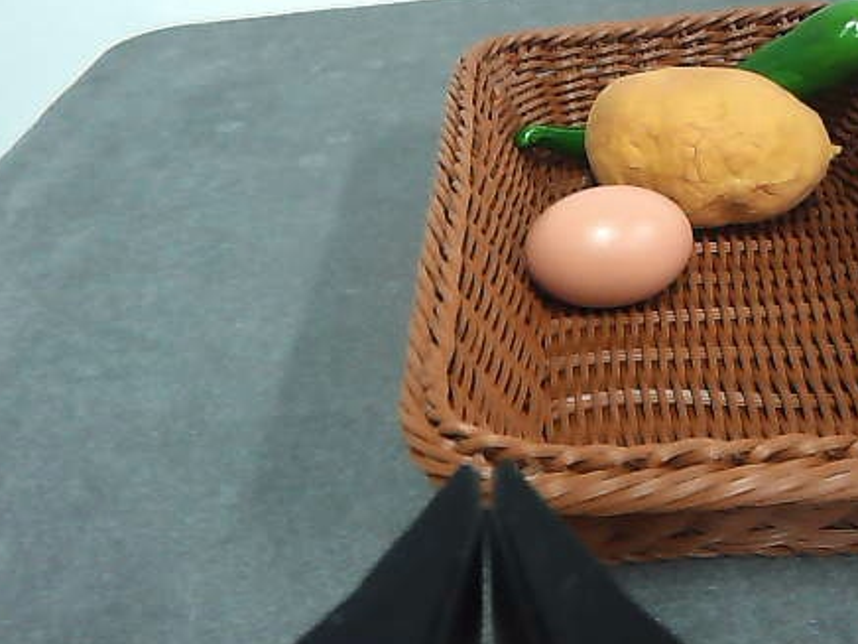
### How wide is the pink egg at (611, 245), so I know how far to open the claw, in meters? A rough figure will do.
0.06 m

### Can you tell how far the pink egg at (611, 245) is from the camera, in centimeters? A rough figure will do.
30 cm

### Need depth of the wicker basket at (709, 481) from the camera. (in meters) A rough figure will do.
0.19 m

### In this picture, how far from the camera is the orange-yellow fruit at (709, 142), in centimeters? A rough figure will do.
33 cm

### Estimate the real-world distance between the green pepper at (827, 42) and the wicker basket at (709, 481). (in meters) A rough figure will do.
0.25 m

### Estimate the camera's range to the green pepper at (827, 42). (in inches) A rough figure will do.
15 in

